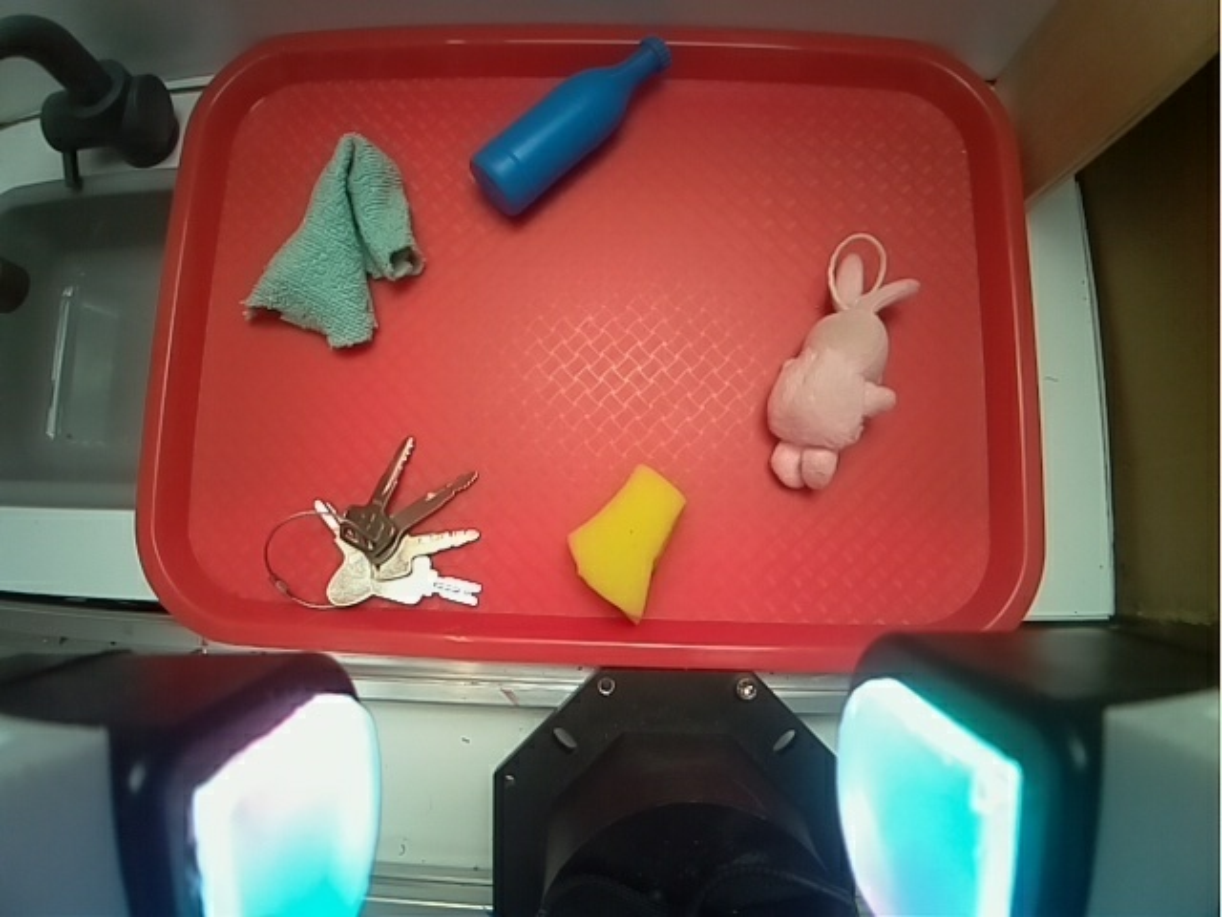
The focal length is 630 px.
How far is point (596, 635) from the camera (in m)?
0.283
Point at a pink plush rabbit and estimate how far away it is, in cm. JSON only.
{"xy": [835, 377], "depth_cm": 28.1}
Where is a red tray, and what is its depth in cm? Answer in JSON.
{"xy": [993, 344], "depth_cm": 30.3}
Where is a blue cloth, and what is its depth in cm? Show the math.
Location: (340, 245)
Edges: (307, 329), (398, 173)
Size in the image = sqrt((398 - 307)^2 + (329 - 173)^2) = 181 px
True size ≈ 9.1 cm
Depth = focal length * true size / size in the image = 630 * 9.1 / 181 = 31.7 cm
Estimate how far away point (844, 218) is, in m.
0.316
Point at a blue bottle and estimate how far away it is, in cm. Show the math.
Location: (554, 130)
Edges: (552, 93), (598, 148)
Size in the image = sqrt((598 - 552)^2 + (148 - 93)^2) = 72 px
True size ≈ 3.4 cm
Depth = focal length * true size / size in the image = 630 * 3.4 / 72 = 29.8 cm
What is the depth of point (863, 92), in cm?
32.2
